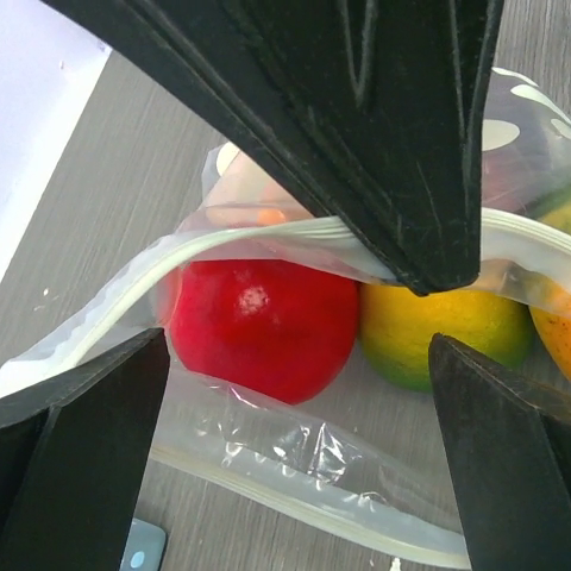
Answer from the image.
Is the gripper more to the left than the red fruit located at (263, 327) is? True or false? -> False
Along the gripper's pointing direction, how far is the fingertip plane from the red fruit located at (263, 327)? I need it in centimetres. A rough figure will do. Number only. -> 2
